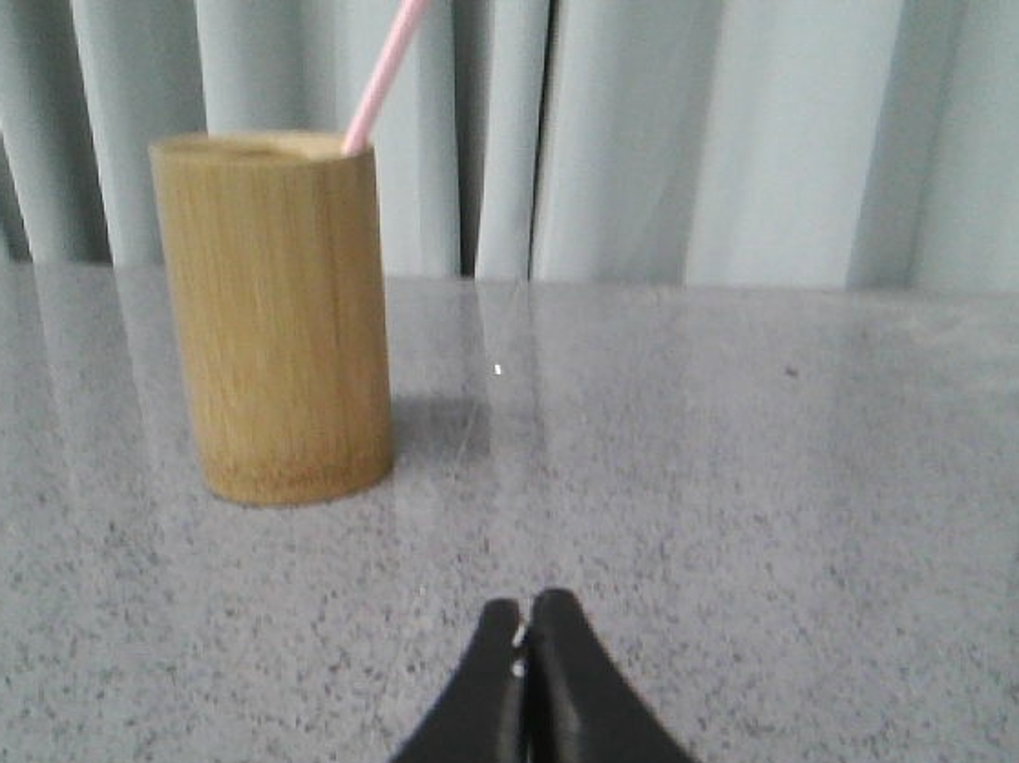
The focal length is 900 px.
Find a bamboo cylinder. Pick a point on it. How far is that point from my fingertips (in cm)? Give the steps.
Where the fingertips would meet: at (546, 663), depth ≈ 11.7 cm
Bamboo cylinder: at (267, 214), depth ≈ 30.2 cm
Forward = object depth - fingertip depth = 30.2 - 11.7 = 18.5 cm
Right of the fingertips ≈ -8.9 cm
Down from the fingertips ≈ -10.0 cm
Total distance = √(forward² + right² + down²) = √(18.5² + (-8.9)² + (-10.0)²) = 22.8 cm
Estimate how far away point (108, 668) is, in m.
0.26
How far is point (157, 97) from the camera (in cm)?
68.0
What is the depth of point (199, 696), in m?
0.25
